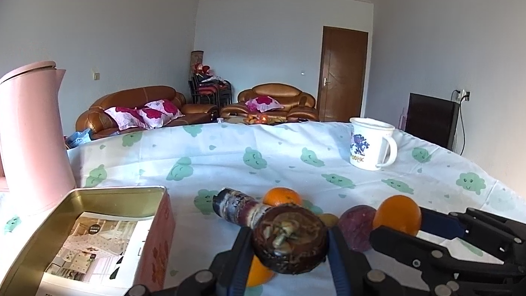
Input: What gripper opening do I need for the dark brown fruit near x=289, y=235 (centimetres)?
Output: 3.5 centimeters
Input: Give me the depth of the purple fruit near x=355, y=220. Answer in centimetres.
Output: 21.2 centimeters
Input: What depth would a depth sensor at the camera report for the dark brown fruit near x=289, y=235 (centimetres)?
Output: 10.2 centimeters
